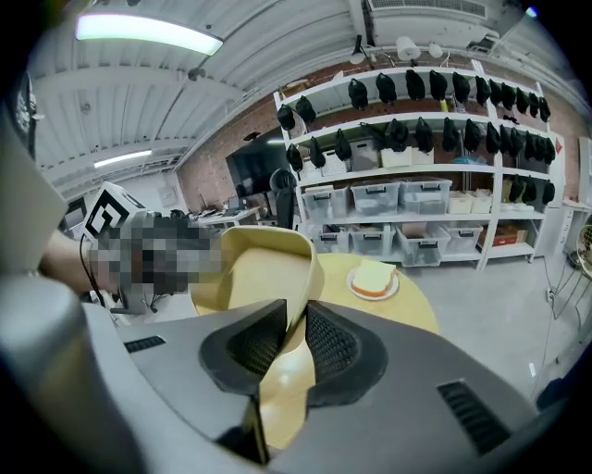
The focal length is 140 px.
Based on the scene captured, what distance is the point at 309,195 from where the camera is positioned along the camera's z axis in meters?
1.330

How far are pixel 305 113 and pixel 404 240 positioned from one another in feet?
4.674

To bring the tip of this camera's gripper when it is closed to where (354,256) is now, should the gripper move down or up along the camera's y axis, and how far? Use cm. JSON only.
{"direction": "down", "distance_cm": 4.4}

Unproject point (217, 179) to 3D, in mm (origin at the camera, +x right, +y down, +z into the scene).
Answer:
(-1827, -1250, 2922)

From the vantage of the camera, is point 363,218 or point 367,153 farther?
point 363,218

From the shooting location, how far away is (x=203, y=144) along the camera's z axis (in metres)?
2.749

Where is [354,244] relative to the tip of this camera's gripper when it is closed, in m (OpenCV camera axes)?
(0.622, 0.077, 1.284)

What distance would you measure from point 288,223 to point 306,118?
0.989m

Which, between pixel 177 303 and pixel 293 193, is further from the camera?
pixel 177 303

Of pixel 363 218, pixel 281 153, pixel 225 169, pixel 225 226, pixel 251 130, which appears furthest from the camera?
pixel 225 226

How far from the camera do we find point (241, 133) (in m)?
2.170

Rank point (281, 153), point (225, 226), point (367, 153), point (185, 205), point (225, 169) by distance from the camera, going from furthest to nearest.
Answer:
point (185, 205), point (225, 226), point (225, 169), point (281, 153), point (367, 153)

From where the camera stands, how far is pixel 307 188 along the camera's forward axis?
4.686ft

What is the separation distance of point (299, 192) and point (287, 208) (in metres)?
0.517

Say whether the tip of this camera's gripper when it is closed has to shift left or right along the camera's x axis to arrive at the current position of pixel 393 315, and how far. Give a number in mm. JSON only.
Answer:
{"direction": "right", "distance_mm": 241}

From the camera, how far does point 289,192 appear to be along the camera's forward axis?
0.967 metres

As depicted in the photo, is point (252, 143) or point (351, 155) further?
point (252, 143)

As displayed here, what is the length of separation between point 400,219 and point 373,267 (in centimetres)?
100.8

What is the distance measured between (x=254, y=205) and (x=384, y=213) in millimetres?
2216

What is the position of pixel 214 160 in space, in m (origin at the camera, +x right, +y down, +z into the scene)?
(-1.884, -1.657, 2.758)

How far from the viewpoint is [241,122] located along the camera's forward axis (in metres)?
2.076

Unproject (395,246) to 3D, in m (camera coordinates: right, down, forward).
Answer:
(1.017, 0.146, 1.249)

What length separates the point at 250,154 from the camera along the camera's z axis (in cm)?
176.4

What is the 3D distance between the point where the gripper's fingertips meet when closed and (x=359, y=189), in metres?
1.258

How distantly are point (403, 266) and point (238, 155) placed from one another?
251.1cm

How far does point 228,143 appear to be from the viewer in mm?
2379

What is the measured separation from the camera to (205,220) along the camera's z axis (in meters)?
2.676
